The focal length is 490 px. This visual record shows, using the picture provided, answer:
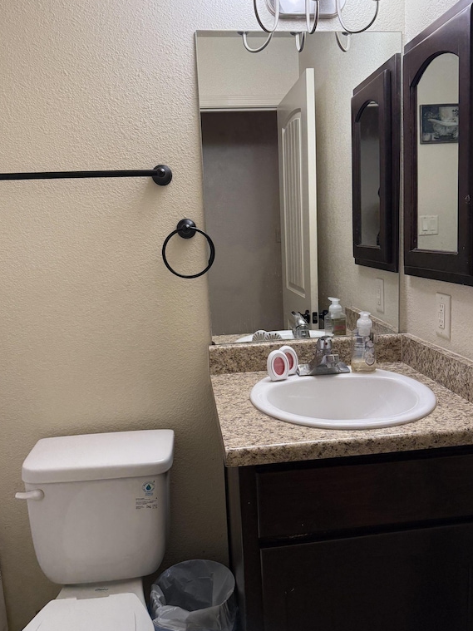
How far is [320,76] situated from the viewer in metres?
1.42

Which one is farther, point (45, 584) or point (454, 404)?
point (45, 584)

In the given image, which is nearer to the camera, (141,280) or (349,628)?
(349,628)

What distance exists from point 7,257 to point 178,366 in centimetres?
60

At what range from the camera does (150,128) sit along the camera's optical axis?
56.2 inches

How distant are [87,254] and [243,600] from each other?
1.00 meters

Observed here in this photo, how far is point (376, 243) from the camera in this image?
1513mm

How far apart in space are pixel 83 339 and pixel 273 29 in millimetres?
1042

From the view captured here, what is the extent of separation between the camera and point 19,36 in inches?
53.6

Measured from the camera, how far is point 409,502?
3.39 feet

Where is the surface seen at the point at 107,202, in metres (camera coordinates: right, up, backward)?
(-0.38, 0.33, -1.45)

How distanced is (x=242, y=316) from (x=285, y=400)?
324 millimetres

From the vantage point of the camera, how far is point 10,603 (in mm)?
1586

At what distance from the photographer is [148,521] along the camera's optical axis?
1.36m

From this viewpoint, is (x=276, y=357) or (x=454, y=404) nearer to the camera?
(x=454, y=404)

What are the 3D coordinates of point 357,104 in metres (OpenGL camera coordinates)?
(0.36, 0.64, -1.45)

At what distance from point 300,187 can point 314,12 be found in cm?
49

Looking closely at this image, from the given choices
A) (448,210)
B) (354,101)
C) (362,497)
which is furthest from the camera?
(354,101)

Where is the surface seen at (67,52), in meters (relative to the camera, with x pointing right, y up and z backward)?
(-0.48, 0.74, -1.38)

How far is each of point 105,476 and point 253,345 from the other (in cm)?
55

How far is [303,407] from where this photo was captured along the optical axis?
1328mm

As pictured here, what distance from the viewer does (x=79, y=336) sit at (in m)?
1.50

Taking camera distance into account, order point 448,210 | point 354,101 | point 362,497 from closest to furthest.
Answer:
point 362,497 < point 448,210 < point 354,101
